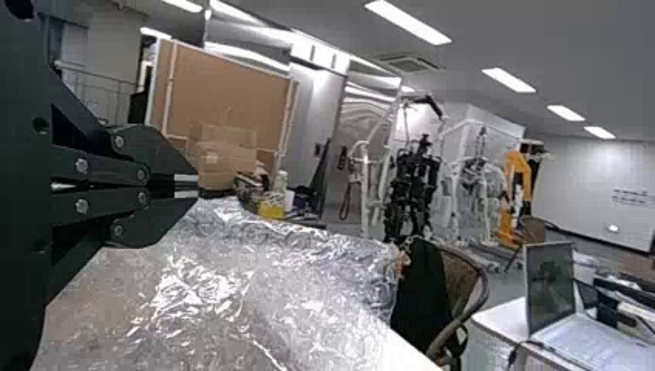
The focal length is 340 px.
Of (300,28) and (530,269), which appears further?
(300,28)

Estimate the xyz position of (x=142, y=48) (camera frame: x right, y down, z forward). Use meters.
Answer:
(-3.207, -2.287, 5.620)

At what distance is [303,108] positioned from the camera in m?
5.064

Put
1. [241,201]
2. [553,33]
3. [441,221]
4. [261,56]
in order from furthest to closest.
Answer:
[441,221]
[261,56]
[553,33]
[241,201]

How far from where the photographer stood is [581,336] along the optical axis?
88.9 cm

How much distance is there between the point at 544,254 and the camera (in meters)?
0.921

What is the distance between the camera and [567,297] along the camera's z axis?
100.8 cm

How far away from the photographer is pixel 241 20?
4133 mm

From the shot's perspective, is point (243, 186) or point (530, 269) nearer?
point (530, 269)

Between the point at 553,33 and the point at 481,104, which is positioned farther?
the point at 481,104

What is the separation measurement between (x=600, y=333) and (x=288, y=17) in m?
4.700

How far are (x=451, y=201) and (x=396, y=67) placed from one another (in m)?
2.520

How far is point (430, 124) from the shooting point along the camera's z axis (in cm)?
633.7

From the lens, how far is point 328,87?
4.844 metres

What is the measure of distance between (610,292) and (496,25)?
345.4 centimetres

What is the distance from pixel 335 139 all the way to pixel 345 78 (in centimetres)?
88.2

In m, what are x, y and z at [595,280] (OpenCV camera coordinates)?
(0.854, 0.314, 1.081)

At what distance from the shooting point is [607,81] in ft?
14.933

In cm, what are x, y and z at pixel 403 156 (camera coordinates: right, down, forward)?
(63.7, -24.3, 300.9)

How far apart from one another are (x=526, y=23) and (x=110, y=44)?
5.800 meters

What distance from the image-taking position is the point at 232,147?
1.802 meters

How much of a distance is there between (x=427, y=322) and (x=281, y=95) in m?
3.065

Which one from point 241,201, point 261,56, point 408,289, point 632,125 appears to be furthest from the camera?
point 632,125
